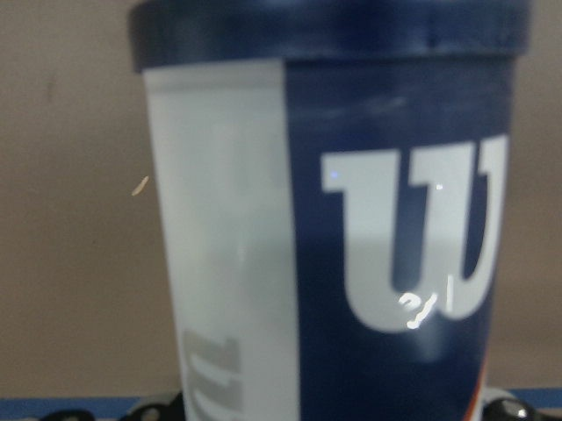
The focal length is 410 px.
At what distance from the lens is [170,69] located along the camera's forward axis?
15.4 cm

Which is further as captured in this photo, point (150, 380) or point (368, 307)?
point (150, 380)

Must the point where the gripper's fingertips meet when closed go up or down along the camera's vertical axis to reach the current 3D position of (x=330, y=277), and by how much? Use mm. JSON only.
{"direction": "up", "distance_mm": 34}

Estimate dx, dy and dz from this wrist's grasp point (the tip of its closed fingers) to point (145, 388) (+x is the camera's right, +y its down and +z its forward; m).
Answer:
(-0.071, 0.019, 0.015)

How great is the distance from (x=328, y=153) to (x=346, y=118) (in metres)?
0.014

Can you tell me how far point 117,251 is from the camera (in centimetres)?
16.8

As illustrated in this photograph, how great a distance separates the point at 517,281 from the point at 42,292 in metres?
0.201

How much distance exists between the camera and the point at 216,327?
0.465ft

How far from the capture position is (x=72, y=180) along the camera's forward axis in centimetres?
16.4

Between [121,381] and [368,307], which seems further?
[121,381]

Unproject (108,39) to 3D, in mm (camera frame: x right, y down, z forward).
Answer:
(-68, -67, 159)

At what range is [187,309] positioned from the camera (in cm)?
15.5

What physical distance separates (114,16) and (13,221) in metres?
0.091

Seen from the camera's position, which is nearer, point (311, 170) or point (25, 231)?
point (311, 170)

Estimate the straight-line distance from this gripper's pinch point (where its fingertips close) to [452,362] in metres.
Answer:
0.055

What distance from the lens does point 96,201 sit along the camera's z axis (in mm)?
165

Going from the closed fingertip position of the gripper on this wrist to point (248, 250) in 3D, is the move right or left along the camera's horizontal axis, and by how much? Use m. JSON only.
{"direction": "left", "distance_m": 0.023}

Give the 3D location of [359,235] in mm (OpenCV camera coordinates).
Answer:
(27, 9, 145)

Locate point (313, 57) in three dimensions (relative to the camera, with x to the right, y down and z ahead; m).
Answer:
(0.011, -0.055, 0.145)

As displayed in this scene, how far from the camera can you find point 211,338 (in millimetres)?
143

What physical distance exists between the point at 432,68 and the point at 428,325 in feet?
0.319

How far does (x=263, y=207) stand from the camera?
140mm

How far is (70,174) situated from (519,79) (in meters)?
0.185

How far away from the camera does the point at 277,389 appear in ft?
0.441

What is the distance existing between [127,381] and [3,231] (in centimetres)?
8.1
